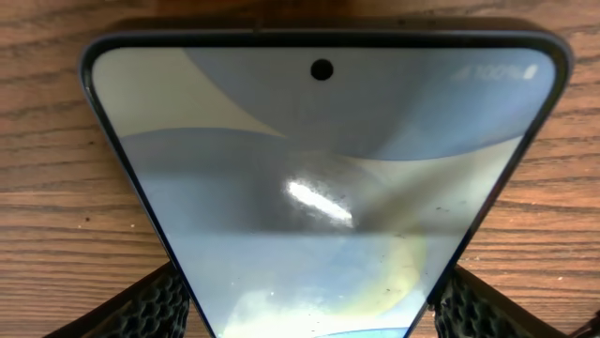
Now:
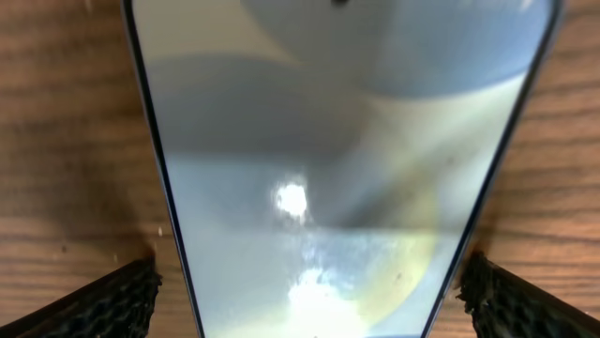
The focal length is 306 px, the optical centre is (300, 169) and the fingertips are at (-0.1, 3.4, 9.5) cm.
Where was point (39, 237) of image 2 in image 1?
[65, 207]
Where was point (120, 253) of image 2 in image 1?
[137, 223]
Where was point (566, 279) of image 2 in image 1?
[541, 245]
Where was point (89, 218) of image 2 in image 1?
[109, 190]
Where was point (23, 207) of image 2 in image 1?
[52, 182]
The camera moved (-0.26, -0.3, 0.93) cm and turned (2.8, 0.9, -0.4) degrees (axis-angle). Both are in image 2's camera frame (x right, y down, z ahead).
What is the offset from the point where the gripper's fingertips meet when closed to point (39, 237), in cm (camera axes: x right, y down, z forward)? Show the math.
Match in image 1: (65, 207)
Lens distortion: small
Corrected for the turn = (65, 207) rotated by (-2.8, -0.9, 0.4) degrees = (55, 221)
Shift in x = 55 - 39 = 16 px
Pixels from centre = 55 - 300 = -245 px
Depth = (focal length * move right - pixels from centre * move ahead) / shift = (306 * (-0.26) - (-245) * 0.93) / 16 = (-79.56 - (-227.85)) / 16 = 148.29 / 16 = 9.3 cm
Right of the camera = (x - centre x) * depth / focal length = (39 - 300) * 9.3 / 306 = -7.9 cm
Down from the camera = (y - centre y) * depth / focal length = (237 - 169) * 9.3 / 306 = 2.1 cm
From the fingertips = (right, down, depth) - fingertips = (-7.9, 2.1, 9.3) - (-0.1, 3.4, 9.5) = (-7.8, -1.3, -0.2) cm
Between the fingers? no
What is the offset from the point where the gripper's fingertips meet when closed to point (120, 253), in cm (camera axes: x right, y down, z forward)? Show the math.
Match in image 1: (137, 223)
Lens distortion: small, but the point shifts too little to triangulate reliably
Depth: about 9.4 cm
Right of the camera = (x - centre x) * depth / focal length = (120 - 300) * 9.4 / 306 = -5.5 cm
Down from the camera = (y - centre y) * depth / focal length = (253 - 169) * 9.4 / 306 = 2.6 cm
From the fingertips = (right, down, depth) - fingertips = (-5.5, 2.6, 9.4) - (-0.1, 3.4, 9.5) = (-5.4, -0.8, -0.1) cm
Between the fingers? no
